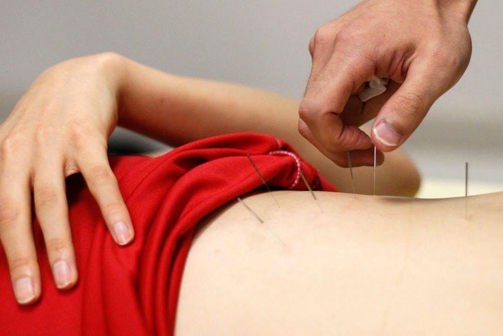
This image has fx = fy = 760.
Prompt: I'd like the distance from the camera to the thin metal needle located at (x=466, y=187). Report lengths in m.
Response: About 0.491 m.

